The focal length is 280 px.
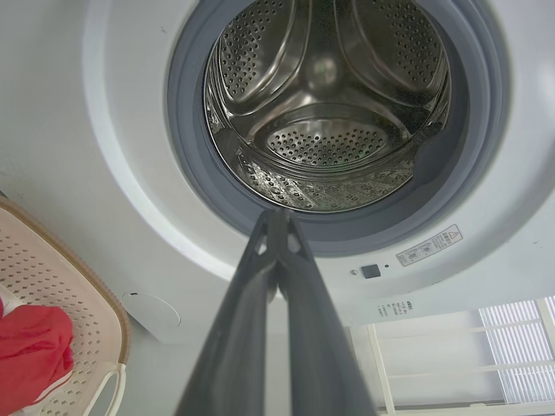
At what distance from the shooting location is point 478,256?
344 millimetres

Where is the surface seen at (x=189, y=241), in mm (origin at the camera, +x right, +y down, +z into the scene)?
(-131, 50, 427)

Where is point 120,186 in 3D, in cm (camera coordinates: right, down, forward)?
(-20.1, -2.7, 36.6)

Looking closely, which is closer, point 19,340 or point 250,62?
point 19,340

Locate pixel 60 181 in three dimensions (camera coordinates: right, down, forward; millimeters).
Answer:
(-290, -35, 379)

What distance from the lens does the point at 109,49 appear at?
286 mm

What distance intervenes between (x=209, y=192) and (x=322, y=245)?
0.168 metres

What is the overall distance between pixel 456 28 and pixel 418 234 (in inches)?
9.04

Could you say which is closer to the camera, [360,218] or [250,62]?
[360,218]

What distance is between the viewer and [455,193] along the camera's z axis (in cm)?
31.6

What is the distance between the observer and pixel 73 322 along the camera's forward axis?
416 mm

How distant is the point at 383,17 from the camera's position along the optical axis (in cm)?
53.1

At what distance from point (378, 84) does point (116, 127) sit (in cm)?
52.9

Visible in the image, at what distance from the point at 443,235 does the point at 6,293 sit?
0.597 metres

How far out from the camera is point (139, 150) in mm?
353

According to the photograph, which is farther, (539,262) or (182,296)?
(182,296)

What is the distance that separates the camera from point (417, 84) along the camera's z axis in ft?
1.961

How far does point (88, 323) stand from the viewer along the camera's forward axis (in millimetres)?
414

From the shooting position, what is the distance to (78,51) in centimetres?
27.4

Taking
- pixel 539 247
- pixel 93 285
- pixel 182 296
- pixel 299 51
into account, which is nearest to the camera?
pixel 539 247

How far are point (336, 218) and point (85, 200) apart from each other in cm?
35.5

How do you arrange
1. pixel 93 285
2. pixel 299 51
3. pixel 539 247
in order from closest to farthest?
pixel 539 247 → pixel 93 285 → pixel 299 51

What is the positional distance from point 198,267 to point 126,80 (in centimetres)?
26.3
